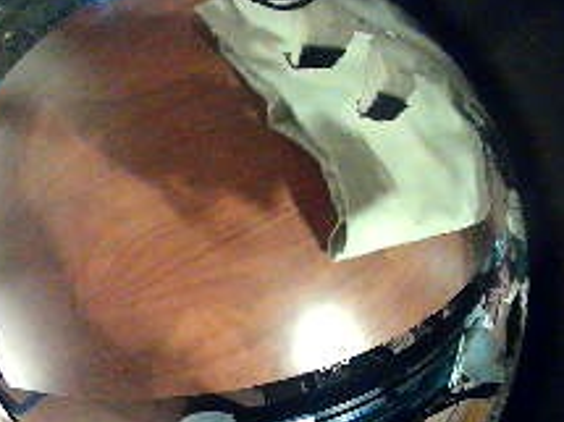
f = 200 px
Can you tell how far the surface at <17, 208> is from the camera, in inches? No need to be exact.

4

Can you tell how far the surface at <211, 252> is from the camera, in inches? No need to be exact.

5

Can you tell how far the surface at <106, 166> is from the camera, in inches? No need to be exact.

5

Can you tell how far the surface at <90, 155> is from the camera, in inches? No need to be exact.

5

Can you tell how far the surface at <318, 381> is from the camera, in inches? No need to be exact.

10

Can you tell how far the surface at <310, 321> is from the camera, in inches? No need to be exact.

6

